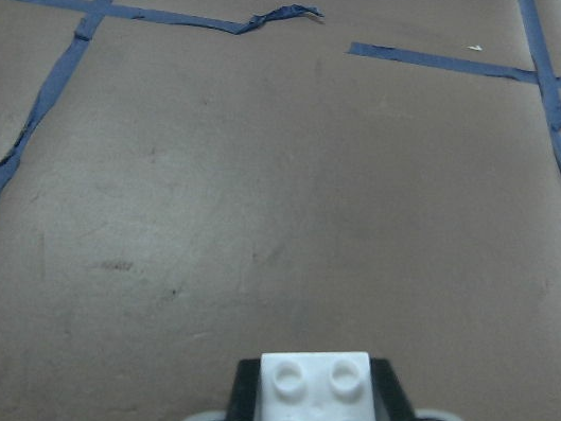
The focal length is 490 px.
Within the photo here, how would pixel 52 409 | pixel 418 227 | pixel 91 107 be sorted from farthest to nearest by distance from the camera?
pixel 91 107 → pixel 418 227 → pixel 52 409

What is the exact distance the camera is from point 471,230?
8.02 inches

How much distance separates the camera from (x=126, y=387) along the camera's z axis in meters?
0.158

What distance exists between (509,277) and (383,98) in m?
0.103

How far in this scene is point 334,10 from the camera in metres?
0.280

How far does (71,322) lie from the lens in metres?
0.168

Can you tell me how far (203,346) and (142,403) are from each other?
0.026 metres

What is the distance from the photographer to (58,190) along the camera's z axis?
197 mm

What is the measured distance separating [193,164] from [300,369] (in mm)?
105

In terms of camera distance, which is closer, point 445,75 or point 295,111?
point 295,111

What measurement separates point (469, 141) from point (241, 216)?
0.115 meters

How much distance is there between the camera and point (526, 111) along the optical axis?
24.6 centimetres

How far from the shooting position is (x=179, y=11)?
26.8 centimetres

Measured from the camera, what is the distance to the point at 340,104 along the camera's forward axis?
23.8cm

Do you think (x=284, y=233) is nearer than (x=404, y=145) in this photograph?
Yes

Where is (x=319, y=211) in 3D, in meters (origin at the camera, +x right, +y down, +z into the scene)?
(0.016, 0.000, 0.203)

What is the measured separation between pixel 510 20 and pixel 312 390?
0.254 m

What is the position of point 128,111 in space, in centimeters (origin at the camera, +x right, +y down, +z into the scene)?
(-6.9, -4.5, 22.4)

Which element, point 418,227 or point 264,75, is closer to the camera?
point 418,227

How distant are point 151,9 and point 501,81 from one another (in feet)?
0.622

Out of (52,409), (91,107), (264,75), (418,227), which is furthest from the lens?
(264,75)

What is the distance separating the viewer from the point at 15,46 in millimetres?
242

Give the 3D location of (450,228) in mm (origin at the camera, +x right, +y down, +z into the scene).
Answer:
(70, 7, 203)
